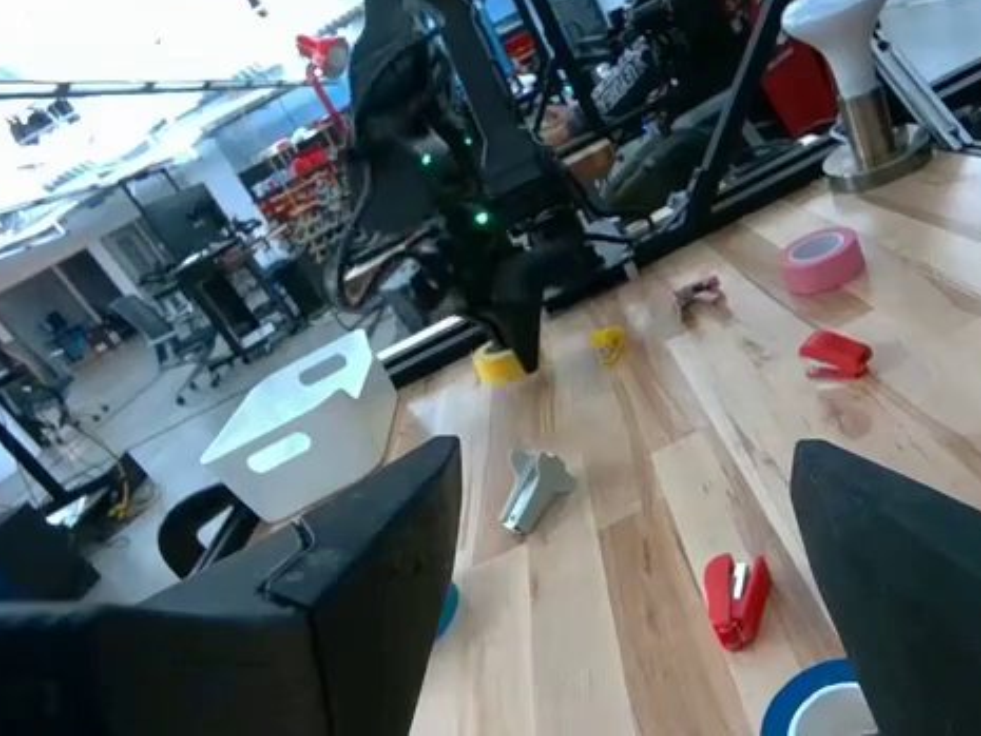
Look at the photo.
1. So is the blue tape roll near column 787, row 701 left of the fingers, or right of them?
right
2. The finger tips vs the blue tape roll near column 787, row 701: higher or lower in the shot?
higher
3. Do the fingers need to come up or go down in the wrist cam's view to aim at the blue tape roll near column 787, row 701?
down
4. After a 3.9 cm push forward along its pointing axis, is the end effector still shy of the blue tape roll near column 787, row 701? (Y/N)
Y
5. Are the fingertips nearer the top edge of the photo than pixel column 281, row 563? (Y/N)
Y
